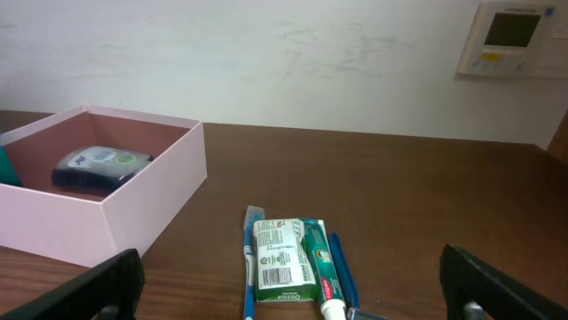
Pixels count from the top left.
Query: how far the soap box at column 72, row 227 from gripper fingers
A) 252 millimetres
B) 98 millimetres
C) 404 millimetres
D) 158 millimetres
Result: A)
Query: What's the approach-axis offset to the green packet at column 285, row 284 from the fingertips?
A) 60 millimetres
B) 33 millimetres
C) 111 millimetres
D) 18 millimetres
Result: C)
Query: Does the hand have to go higher or lower in its camera image to point at the green packet at column 285, row 284?
A) down
B) up
Result: A)
